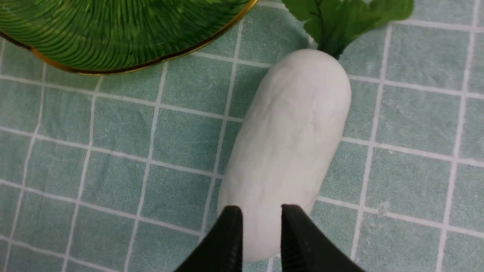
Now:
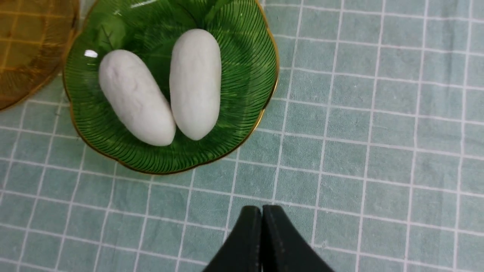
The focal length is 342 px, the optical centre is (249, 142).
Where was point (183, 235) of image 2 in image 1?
[146, 181]
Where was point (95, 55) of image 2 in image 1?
out of view
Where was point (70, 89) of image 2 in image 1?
out of view
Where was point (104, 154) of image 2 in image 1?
[11, 40]
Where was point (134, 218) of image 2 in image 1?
[72, 150]
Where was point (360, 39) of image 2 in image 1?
out of view
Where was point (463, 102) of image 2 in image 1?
out of view
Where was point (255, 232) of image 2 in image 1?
on the gripper
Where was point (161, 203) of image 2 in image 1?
[111, 127]
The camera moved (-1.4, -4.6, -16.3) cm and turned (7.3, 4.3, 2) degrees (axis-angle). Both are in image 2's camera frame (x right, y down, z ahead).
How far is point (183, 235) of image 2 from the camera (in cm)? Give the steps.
In image 1: (146, 181)
Lens distortion: small
Corrected for the turn = (146, 181) rotated by (-7.3, -4.3, -2) degrees = (117, 232)
Parallax in x = 117 - 183 = -66 px
Pixels from centre = 117 - 249 = -132 px
Depth = (focal length * move right - pixels from centre * move ahead) / parallax = (342 * (-1.4) - (-132) * (-16.3)) / (-66) = (-478.8 - 2151.6) / (-66) = -2630.4 / (-66) = 39.9 cm
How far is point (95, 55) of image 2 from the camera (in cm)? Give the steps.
In image 1: out of view, so can't triangulate
Depth ~ 42.0 cm
